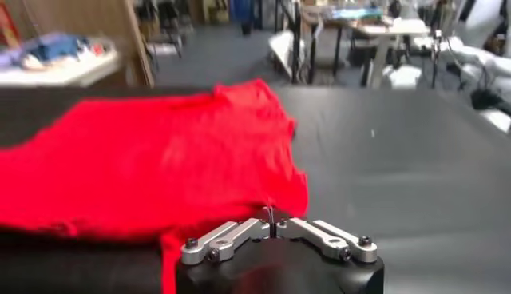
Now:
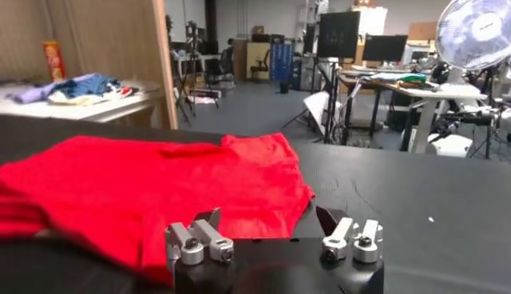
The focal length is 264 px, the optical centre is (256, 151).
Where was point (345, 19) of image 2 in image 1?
out of view
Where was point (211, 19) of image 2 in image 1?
out of view
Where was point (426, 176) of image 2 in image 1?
[373, 105]
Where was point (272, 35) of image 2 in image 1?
out of view
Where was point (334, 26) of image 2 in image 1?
out of view
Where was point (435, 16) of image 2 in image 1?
out of view
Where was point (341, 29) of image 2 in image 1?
out of view
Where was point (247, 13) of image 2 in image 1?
out of view
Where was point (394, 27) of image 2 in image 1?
out of view
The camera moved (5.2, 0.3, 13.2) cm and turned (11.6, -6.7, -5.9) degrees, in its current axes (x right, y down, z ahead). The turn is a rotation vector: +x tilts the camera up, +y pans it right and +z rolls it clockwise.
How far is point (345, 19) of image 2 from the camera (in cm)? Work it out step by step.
Match in image 1: out of view, so can't triangulate
Depth: about 193.1 cm
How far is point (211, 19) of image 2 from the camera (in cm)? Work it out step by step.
Match in image 1: out of view, so can't triangulate
Depth: about 692.8 cm
